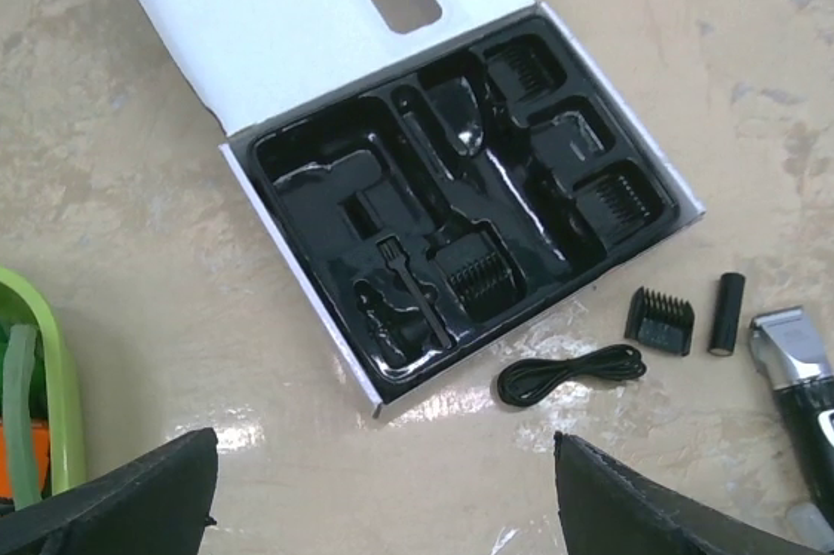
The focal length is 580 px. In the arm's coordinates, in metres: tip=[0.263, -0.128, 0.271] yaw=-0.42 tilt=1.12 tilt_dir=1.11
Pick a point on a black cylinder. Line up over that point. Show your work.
Black cylinder: at (730, 281)
Where the gripper would land: (369, 481)
Gap right in the image ≈ 0.280 m
Gap up in the image ≈ 0.153 m
Image right, in the arm's axes = (cos(yaw), sin(yaw)) = (cos(-0.42), sin(-0.42)) = (0.913, -0.408)
Image up, in the arm's axes = (-sin(yaw), cos(yaw)) = (0.408, 0.913)
Move = gap right × image right + gap up × image up = 0.280 × (0.913, -0.408) + 0.153 × (0.408, 0.913) = (0.318, 0.025) m
Goal = tip + move = (0.263, -0.128) + (0.318, 0.025) = (0.581, -0.103) m
Distance to move = √(0.318² + 0.025²) = 0.319 m
Lined up before moving (within 0.02 m)? 0.319 ≥ 0.02, so no
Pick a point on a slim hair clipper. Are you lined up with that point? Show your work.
Slim hair clipper: at (787, 347)
Where the gripper would land: (369, 481)
Gap right in the image ≈ 0.304 m
Gap up in the image ≈ 0.095 m
Image right, in the arm's axes = (cos(yaw), sin(yaw)) = (cos(-0.42), sin(-0.42)) = (0.913, -0.408)
Image up, in the arm's axes = (-sin(yaw), cos(yaw)) = (0.408, 0.913)
Move = gap right × image right + gap up × image up = 0.304 × (0.913, -0.408) + 0.095 × (0.408, 0.913) = (0.316, -0.037) m
Goal = tip + move = (0.263, -0.128) + (0.316, -0.037) = (0.579, -0.165) m
Distance to move = √(0.316² + (-0.037)²) = 0.318 m
Lined up (within 0.02 m)? 0.318 ≥ 0.02, so no
